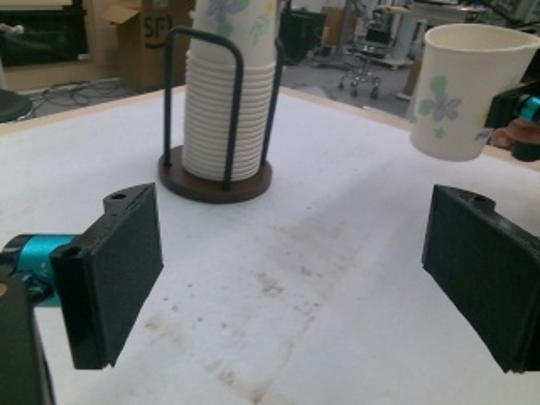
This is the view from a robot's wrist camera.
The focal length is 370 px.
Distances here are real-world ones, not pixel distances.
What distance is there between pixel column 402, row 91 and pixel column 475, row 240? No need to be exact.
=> Somewhere around 148 inches.
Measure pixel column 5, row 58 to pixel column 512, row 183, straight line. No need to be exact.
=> approx 112 inches
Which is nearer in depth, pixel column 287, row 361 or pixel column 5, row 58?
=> Closer: pixel column 287, row 361
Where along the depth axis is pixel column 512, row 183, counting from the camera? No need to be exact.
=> Estimated at 17 inches.
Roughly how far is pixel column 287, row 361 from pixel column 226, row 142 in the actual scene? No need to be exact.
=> Roughly 7 inches in a straight line.
